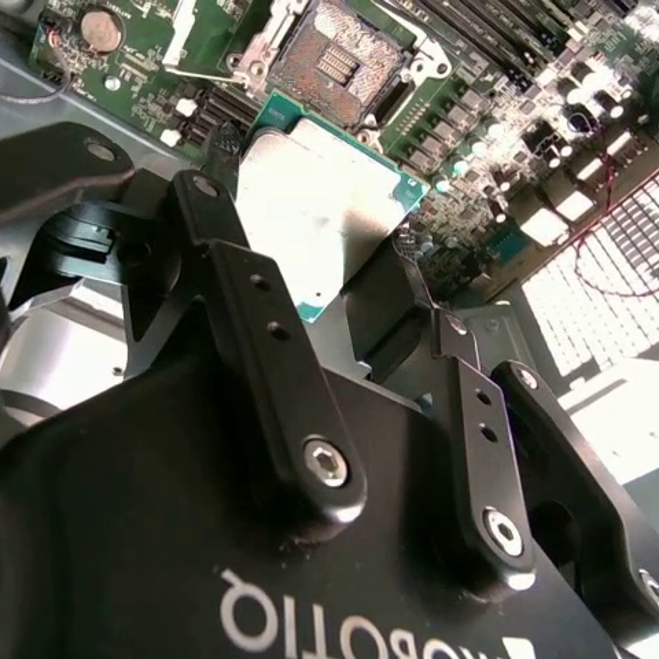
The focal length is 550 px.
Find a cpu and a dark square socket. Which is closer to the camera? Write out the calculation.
Cpu: pixel (306, 205), depth ~ 15.4 cm
Dark square socket: pixel (342, 48), depth ~ 27.7 cm
Comparison: 15.4 < 27.7
Closer: cpu
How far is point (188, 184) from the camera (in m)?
0.119
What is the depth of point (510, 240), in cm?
34.2
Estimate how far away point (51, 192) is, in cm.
9.1
